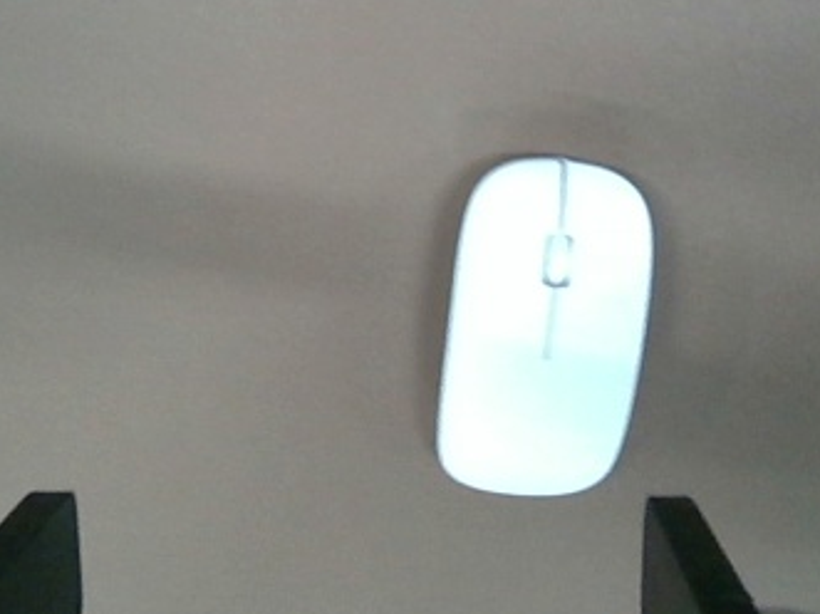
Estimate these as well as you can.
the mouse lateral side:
right
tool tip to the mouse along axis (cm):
12
